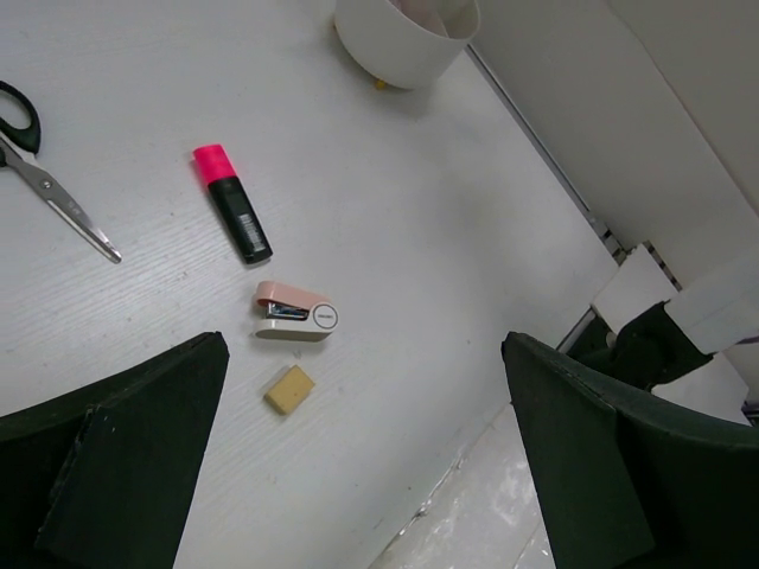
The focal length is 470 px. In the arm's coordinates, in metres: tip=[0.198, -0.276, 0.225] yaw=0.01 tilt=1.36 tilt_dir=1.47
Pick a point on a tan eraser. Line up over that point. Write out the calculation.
Tan eraser: pixel (293, 388)
Going straight down, the gripper lands at: (229, 434)
Error right in the image ≈ 0.040 m
Error up in the image ≈ 0.036 m
Image right, in the arm's axes = (cos(yaw), sin(yaw)) = (cos(0.01), sin(0.01)) = (1.000, 0.010)
Image up, in the arm's axes = (-sin(yaw), cos(yaw)) = (-0.010, 1.000)
Move = error right × image right + error up × image up = 0.040 × (1.000, 0.010) + 0.036 × (-0.010, 1.000) = (0.040, 0.036) m
New position = tip + move = (0.198, -0.276) + (0.040, 0.036) = (0.238, -0.240) m
Distance to move = √(0.040² + 0.036²) = 0.054 m
Already lined up (within 0.02 m)? 0.054 ≥ 0.02, so no
